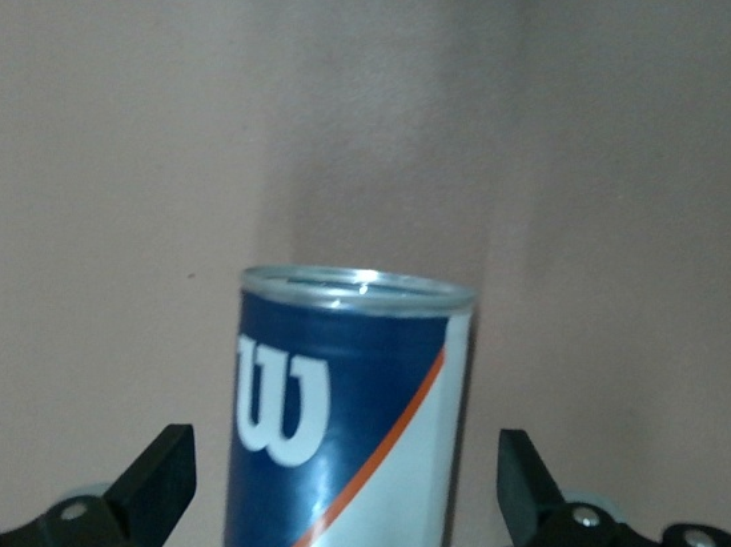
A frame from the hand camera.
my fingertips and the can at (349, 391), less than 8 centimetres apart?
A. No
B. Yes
B
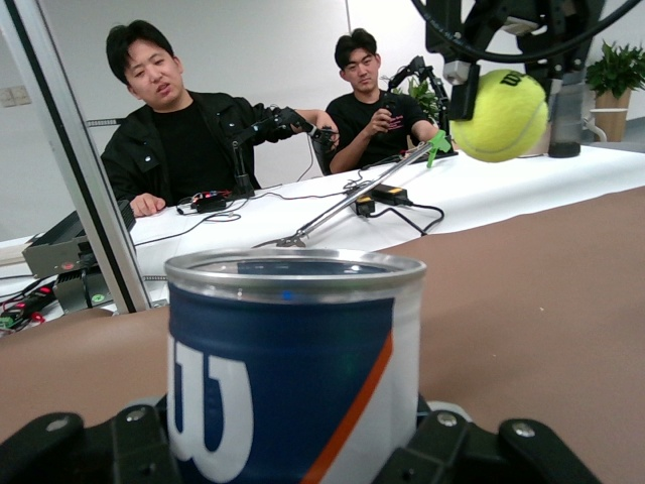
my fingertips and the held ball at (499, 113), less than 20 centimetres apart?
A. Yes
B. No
B
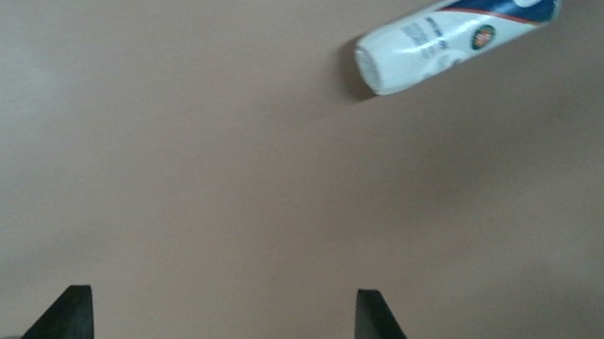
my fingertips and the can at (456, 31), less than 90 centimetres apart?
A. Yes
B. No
A
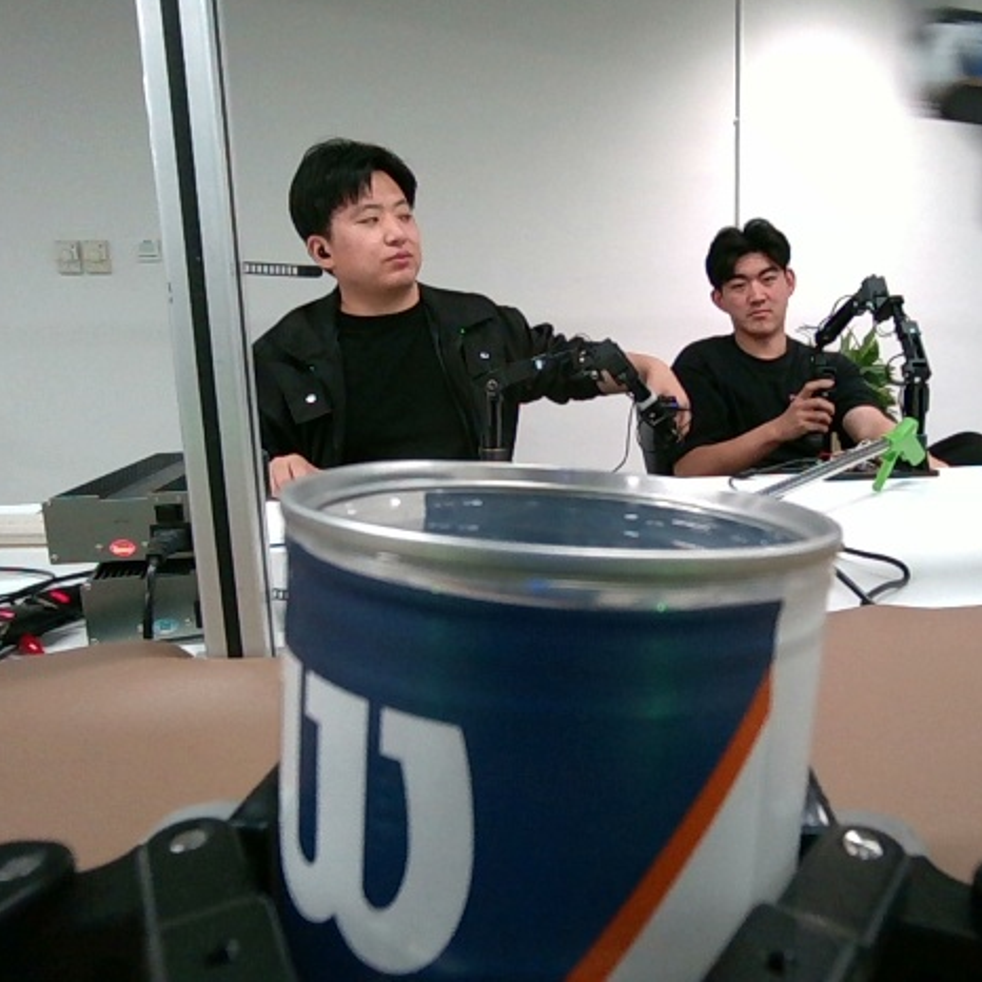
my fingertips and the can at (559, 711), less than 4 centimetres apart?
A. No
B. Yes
A
